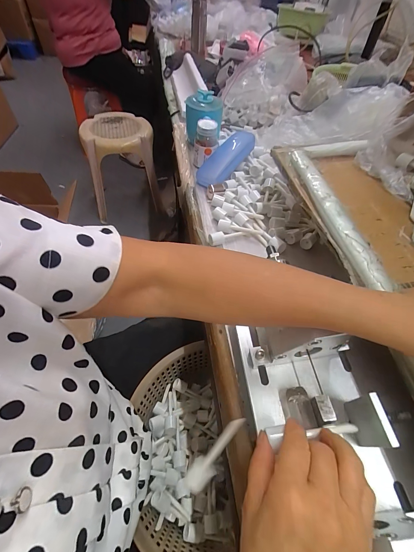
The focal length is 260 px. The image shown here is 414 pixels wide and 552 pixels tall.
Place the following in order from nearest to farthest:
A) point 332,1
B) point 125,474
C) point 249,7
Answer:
point 125,474 → point 332,1 → point 249,7

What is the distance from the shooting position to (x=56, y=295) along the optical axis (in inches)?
6.45

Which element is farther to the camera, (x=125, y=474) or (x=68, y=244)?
(x=125, y=474)

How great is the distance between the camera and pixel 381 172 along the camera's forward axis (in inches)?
14.28

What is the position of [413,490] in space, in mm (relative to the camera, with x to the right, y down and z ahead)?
(181, 188, 228)

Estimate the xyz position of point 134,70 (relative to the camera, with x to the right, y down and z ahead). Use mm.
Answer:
(-523, -1483, 1876)

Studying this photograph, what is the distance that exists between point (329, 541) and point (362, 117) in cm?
56.1

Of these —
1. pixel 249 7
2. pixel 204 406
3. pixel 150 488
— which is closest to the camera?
pixel 150 488

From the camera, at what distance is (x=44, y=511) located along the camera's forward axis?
0.143 m

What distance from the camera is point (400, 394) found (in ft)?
0.829

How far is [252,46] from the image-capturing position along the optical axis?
48.23 inches

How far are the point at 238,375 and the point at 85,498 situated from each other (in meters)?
0.185

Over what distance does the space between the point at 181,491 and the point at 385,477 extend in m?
0.305

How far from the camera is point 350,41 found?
1.023 metres

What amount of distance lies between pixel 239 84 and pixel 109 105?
6.656 ft

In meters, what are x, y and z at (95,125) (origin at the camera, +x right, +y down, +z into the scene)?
(-0.560, -0.752, 1.301)

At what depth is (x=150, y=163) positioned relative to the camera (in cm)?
134.9

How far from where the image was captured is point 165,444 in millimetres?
437

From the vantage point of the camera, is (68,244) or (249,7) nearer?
(68,244)

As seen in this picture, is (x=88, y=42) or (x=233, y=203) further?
(x=88, y=42)

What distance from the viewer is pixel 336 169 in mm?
399

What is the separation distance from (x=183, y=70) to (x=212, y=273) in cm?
105.1

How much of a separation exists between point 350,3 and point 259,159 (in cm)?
171.5
